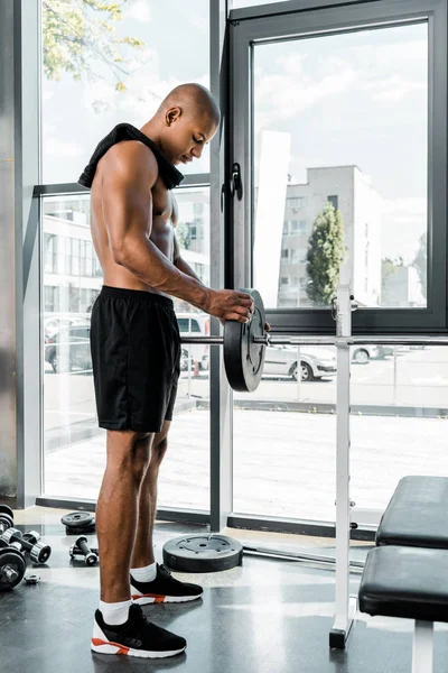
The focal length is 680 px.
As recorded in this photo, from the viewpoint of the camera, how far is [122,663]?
5.67ft

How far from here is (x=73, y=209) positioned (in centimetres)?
321

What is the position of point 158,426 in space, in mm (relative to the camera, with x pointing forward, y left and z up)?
(1835, 177, -243)

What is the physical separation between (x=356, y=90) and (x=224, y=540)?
1789mm

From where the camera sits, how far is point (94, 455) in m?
3.20

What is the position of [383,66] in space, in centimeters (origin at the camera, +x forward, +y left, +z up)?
(259, -61, 103)

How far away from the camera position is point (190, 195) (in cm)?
296

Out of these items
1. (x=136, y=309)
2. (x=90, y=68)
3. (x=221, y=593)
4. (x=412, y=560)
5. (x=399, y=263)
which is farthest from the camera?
(x=90, y=68)

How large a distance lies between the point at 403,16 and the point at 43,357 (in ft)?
7.03

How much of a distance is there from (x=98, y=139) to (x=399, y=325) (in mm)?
1599

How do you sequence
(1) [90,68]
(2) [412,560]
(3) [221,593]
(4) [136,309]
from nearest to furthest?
(2) [412,560] < (4) [136,309] < (3) [221,593] < (1) [90,68]

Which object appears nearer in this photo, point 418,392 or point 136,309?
point 136,309

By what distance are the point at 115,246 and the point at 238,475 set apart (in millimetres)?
1517

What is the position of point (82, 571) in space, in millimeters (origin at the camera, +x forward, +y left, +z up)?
(2389, 497, -824)

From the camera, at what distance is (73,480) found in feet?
10.6

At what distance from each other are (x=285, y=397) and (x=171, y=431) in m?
0.55

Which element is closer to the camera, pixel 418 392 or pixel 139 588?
pixel 139 588

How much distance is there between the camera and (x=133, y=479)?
6.03 ft

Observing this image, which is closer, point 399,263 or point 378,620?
point 378,620

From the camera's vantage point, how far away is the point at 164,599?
6.93 feet

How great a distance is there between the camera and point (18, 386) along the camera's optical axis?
313cm

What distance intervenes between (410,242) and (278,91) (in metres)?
0.83

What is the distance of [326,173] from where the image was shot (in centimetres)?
271
